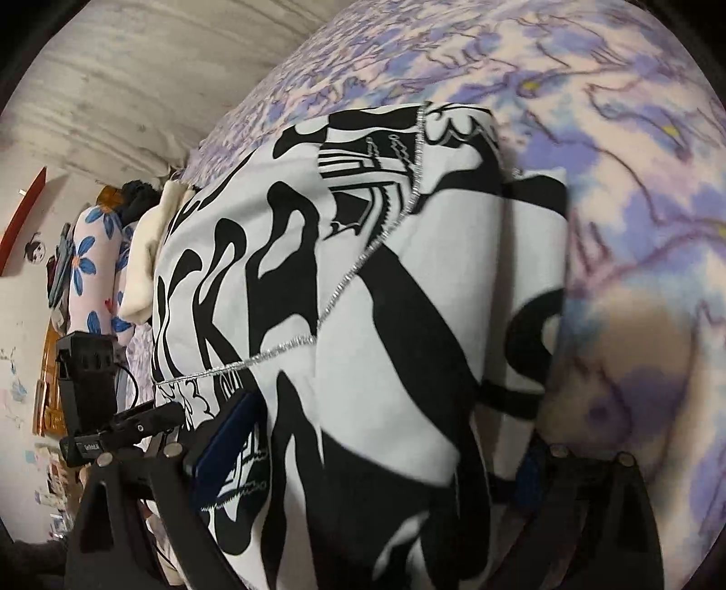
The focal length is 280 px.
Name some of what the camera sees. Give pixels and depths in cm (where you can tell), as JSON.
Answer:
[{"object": "cream cloth", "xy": [145, 253], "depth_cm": 42.0}, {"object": "blanket", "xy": [635, 181]}]

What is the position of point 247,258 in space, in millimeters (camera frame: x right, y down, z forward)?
(-59, -28, 132)

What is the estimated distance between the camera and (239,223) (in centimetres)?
14.1

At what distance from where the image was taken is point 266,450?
0.10 metres

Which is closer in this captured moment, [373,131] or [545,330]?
[545,330]

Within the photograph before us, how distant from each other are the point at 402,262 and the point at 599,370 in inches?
2.89

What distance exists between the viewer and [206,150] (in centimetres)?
82.5

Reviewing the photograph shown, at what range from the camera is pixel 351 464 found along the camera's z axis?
0.213ft

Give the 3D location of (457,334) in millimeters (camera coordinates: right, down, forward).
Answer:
(24, 6, 68)

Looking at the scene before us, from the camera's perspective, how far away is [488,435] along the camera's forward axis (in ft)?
0.24

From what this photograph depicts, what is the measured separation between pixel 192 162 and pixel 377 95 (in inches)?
49.55

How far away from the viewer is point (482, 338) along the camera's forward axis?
6.9 centimetres

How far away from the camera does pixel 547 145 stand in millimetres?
94

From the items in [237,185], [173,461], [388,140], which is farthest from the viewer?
[237,185]

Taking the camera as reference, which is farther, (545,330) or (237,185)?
(237,185)

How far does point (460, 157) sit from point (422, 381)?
2.89 inches

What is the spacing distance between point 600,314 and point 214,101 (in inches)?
62.98

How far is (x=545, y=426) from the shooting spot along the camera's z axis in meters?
0.07
